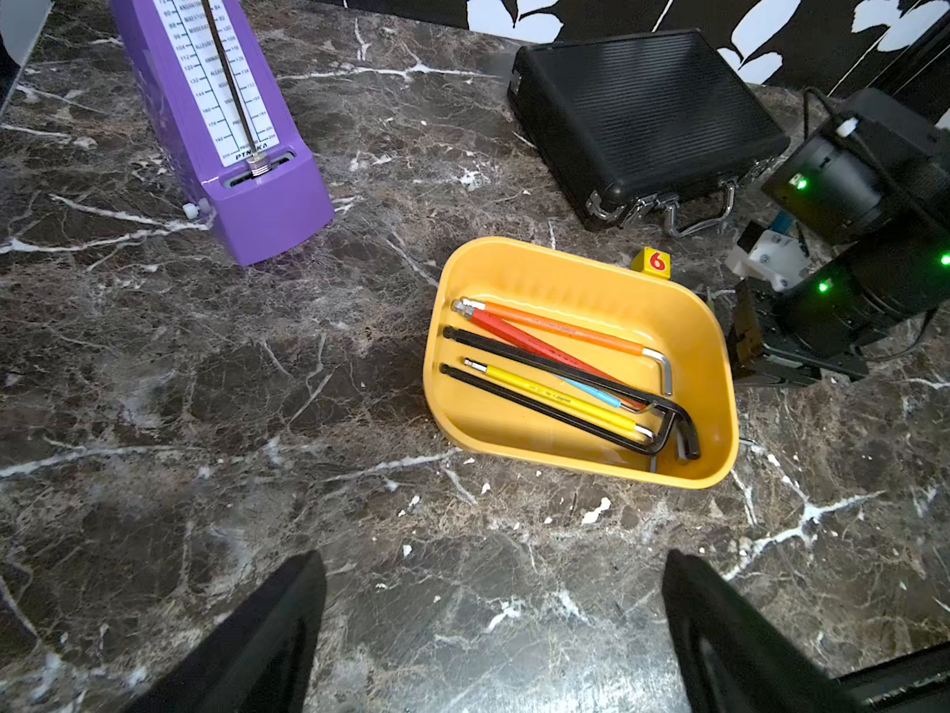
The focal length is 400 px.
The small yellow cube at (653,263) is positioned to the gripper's right.
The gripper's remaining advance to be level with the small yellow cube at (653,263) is 32.8 centimetres.
